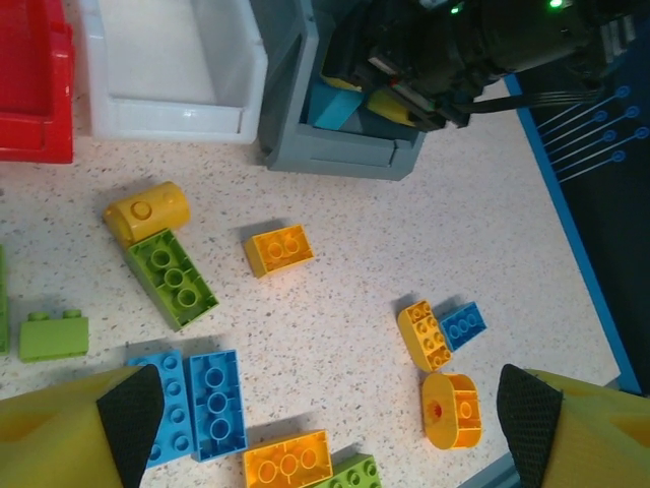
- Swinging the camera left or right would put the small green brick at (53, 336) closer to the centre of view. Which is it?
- Left.
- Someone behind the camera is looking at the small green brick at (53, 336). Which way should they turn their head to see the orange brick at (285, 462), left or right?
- Right.
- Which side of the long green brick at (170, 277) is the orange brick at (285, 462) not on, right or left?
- Left.
